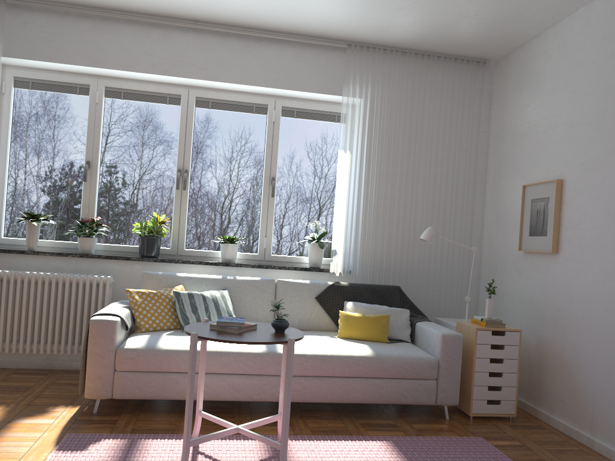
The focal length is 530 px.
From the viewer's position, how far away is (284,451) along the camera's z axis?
2.52m

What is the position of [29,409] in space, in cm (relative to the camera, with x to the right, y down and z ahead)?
(-172, 105, 329)

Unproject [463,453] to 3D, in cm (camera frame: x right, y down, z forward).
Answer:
(89, 122, 303)

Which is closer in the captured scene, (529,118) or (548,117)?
(548,117)

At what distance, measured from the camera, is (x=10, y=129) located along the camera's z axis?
443cm

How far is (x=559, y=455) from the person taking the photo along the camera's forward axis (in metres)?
3.13

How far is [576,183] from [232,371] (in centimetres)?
262

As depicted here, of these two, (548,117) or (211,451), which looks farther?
(548,117)

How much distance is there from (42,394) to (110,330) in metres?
0.84

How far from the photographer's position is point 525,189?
13.6 feet

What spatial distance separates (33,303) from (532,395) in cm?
381

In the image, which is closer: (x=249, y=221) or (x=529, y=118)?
(x=529, y=118)

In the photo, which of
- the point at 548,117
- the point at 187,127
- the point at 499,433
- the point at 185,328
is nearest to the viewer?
the point at 185,328

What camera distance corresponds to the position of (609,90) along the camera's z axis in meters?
3.38

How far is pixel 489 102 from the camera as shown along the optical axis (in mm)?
4873

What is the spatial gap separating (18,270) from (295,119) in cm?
261

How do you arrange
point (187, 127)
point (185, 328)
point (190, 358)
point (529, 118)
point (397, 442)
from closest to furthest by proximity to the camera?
point (190, 358) → point (185, 328) → point (397, 442) → point (529, 118) → point (187, 127)

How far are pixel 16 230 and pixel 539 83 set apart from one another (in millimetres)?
4401

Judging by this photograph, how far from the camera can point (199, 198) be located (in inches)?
185

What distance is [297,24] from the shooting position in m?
4.32

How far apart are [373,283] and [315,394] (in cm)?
142

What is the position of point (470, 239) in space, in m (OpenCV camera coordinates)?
(1.46, 0.00, 4.76)

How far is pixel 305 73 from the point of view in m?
4.59
